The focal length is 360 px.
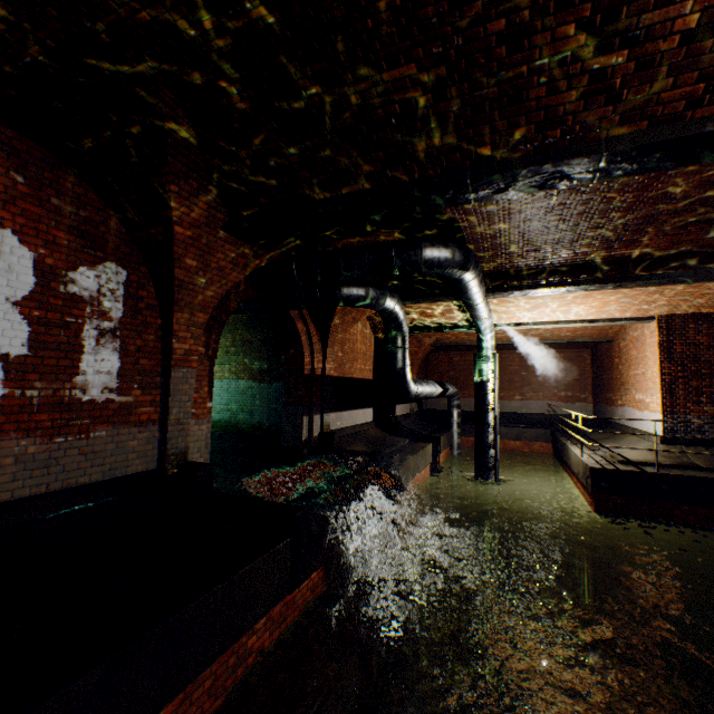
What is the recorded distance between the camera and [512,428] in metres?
19.5

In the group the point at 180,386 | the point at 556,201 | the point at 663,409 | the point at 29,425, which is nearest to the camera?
the point at 29,425

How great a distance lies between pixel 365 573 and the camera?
25.5 ft

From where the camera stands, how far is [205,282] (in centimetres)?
577

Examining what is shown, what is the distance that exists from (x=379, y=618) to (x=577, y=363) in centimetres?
1832

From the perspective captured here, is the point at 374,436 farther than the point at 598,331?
No

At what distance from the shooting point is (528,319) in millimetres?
12516

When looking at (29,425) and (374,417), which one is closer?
(29,425)

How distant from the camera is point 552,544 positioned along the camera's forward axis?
15.3m

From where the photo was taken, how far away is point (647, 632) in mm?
8891

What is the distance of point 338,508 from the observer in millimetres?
6105

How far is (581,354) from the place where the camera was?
2050 cm

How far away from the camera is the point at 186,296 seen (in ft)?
18.3

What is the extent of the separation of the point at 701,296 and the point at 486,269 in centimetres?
703

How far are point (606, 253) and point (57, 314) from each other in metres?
8.90

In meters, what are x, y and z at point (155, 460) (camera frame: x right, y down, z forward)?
(-3.08, 1.58, 5.47)

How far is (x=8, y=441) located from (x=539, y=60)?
6.28 m

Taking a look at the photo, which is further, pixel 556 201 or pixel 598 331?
pixel 598 331

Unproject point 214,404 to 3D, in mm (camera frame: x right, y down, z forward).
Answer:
(-4629, 1543, 11617)

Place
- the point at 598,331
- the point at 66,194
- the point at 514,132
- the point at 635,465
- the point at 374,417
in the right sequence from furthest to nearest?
the point at 598,331 > the point at 374,417 > the point at 635,465 > the point at 66,194 > the point at 514,132

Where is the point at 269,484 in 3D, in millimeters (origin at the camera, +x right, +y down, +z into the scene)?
(-1951, 2846, 7953)

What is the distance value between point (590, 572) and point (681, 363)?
678 cm

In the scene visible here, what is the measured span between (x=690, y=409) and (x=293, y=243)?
489 inches
